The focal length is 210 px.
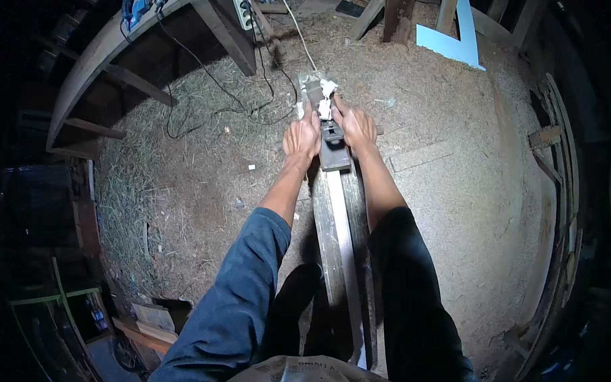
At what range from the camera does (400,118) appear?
1051 millimetres

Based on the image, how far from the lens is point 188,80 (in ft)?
3.86

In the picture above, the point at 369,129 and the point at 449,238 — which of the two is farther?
the point at 449,238

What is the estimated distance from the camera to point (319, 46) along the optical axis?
113.0 cm

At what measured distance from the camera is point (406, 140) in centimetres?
104.5

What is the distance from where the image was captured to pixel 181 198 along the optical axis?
1193mm

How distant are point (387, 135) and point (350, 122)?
0.73 metres

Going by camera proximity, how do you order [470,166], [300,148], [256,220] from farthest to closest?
[470,166] → [300,148] → [256,220]

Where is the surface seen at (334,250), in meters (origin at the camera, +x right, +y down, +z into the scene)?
(0.085, 0.178, 0.605)

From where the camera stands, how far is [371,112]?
3.499ft

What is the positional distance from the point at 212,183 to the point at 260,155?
0.35 metres

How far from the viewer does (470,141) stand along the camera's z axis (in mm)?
980

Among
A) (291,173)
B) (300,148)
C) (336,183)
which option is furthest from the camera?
(336,183)

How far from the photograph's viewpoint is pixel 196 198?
119.3 cm

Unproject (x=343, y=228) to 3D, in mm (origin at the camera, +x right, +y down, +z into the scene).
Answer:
(94, 95, 511)

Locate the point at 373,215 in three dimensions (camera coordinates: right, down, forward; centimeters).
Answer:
(11.4, 4.1, 33.8)

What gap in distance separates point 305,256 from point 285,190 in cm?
82.4

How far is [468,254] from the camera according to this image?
959mm

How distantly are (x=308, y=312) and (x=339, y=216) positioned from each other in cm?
95.7

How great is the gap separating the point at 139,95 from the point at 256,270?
1.87 meters

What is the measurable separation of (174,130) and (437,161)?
1692mm

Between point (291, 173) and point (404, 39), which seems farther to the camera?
point (404, 39)

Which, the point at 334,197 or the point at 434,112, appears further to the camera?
the point at 434,112
